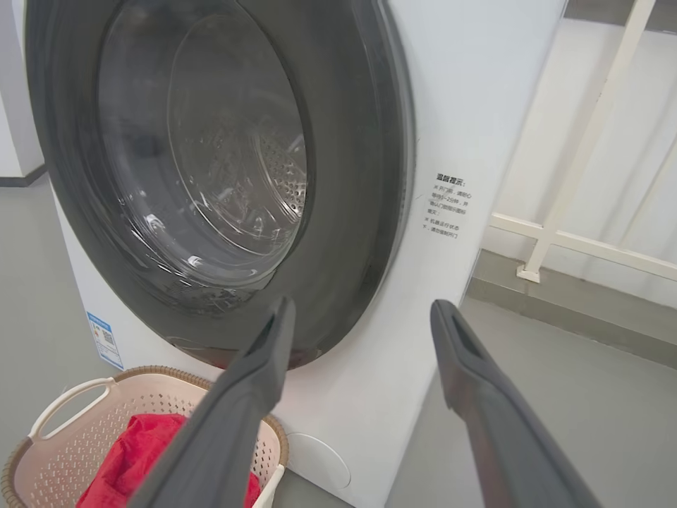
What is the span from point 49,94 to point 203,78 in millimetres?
182

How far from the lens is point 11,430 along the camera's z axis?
0.53 metres

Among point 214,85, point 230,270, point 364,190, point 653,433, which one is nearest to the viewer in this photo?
point 364,190

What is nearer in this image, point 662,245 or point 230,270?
point 230,270

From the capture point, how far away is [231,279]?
16.55 inches

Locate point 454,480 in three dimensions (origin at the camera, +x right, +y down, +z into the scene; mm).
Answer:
(186, 363, 545)

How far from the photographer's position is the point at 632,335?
2.935 feet

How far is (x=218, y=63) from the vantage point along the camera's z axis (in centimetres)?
34.9

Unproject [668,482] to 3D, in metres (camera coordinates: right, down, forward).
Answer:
(0.596, 0.414, 0.575)

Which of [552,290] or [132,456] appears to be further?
[552,290]

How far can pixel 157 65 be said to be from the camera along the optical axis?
0.39 metres

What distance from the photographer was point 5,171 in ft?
4.44

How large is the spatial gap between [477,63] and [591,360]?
0.93 m

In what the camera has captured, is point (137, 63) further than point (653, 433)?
No

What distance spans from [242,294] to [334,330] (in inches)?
5.41

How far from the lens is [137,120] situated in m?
0.43

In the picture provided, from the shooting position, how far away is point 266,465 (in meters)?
0.46

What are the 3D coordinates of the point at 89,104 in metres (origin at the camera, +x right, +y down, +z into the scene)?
(-0.285, -0.171, 0.395)

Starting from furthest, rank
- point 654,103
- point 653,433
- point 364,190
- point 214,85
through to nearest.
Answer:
point 654,103
point 653,433
point 214,85
point 364,190

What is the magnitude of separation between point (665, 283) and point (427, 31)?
121.2cm

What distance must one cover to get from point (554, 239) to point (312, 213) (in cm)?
89.0

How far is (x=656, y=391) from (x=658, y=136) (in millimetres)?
633

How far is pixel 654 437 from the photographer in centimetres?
65.6
